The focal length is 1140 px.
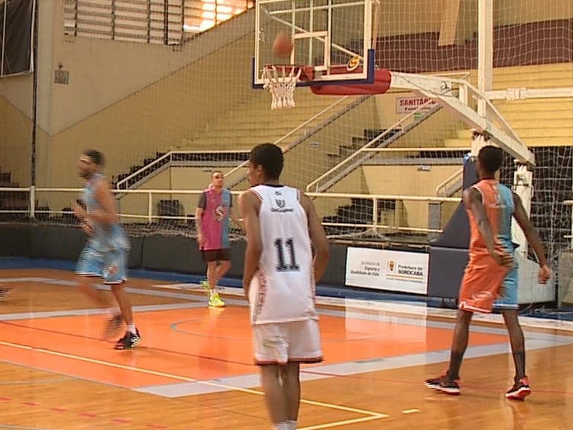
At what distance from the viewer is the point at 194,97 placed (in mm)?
25007

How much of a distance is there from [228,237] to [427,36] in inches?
485

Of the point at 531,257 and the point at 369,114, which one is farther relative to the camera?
the point at 369,114

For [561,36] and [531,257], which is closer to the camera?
[531,257]

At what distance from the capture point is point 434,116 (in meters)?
23.4

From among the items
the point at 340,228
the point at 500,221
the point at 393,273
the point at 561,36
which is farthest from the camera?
the point at 561,36

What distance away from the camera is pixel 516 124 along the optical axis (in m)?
22.3

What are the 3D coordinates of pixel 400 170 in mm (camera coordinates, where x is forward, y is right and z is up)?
(21649, 2075, 837)

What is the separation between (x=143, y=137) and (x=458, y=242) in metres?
10.9

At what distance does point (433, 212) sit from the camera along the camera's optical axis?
1816cm

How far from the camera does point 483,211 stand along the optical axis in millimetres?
8457

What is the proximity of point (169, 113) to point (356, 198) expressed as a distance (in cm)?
566

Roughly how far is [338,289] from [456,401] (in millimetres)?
8174

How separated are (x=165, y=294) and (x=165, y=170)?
7.49m

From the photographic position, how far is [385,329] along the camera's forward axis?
41.9 ft

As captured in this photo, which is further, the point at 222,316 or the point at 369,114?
the point at 369,114

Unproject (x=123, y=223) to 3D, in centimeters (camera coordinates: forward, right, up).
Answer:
(2218, -321, -16)

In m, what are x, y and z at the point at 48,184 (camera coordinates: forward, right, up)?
(22.48, -4.77, 0.61)

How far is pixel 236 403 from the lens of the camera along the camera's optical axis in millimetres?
8127

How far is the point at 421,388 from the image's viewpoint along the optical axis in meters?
9.03

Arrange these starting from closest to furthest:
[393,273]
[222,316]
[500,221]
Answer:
[500,221]
[222,316]
[393,273]

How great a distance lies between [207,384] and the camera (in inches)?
350

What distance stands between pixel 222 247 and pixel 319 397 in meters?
6.26
